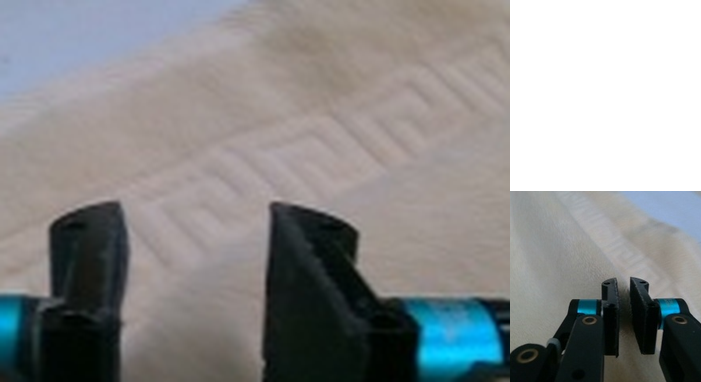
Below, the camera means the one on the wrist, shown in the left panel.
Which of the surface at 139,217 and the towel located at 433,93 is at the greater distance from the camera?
The towel located at 433,93
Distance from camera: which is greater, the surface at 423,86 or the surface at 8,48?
The surface at 423,86
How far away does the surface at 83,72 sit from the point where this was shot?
266mm
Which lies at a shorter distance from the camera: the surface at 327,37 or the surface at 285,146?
The surface at 285,146
